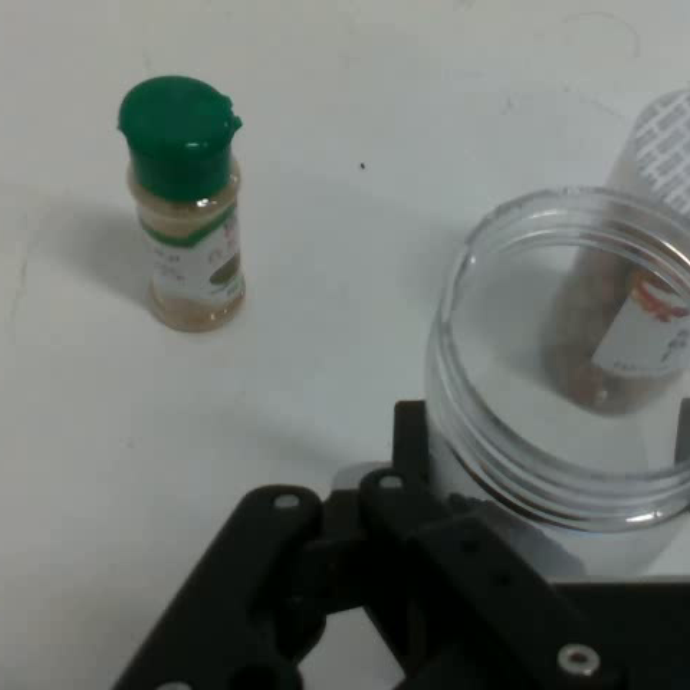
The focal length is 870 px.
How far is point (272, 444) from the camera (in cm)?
33.6
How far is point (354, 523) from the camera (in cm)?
14.3
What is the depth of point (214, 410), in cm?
34.1
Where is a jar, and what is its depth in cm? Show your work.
Pixel: (180, 125)
Edges: (137, 205), (237, 202)
Span in the image = √((237 − 137)² + (205 − 202)²) = 100 px
Physical span ≈ 3.3 cm
Distance from the camera = focal length × physical span ÷ span in the image = 870 × 3.3 ÷ 100 = 28.7 cm
